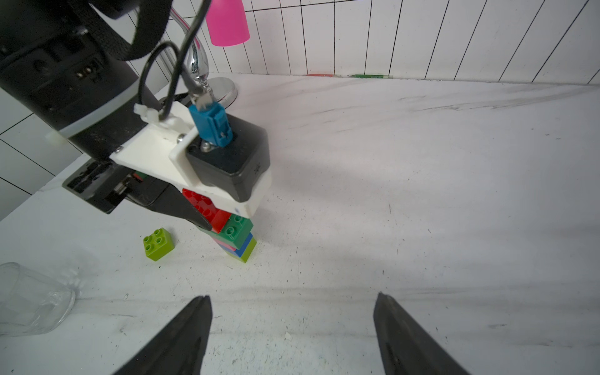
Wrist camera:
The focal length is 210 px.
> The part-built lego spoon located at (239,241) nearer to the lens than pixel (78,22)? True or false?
false
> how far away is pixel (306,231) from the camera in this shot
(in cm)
29.7
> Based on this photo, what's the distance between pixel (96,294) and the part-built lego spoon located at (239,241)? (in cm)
24.0
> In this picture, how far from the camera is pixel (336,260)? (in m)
0.267
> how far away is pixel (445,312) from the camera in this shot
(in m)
0.217
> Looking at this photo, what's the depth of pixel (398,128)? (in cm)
38.4
